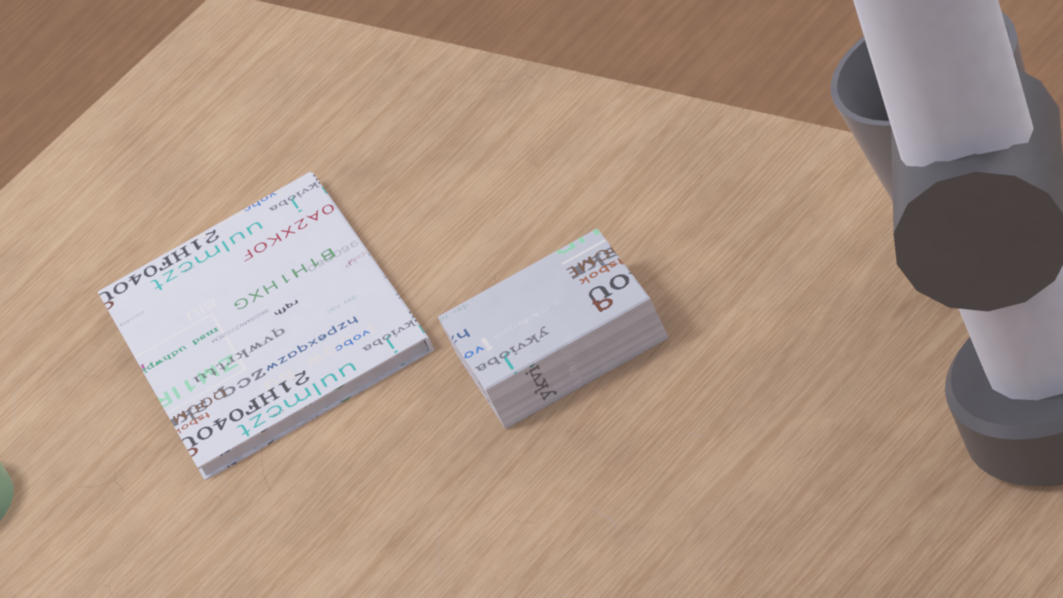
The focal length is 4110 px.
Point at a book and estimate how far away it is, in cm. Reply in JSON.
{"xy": [263, 324], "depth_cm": 202.7}
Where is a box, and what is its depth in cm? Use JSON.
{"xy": [553, 328], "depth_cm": 190.3}
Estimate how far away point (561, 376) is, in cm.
189.7
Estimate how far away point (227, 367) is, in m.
2.010
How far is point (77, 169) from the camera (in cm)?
222.5
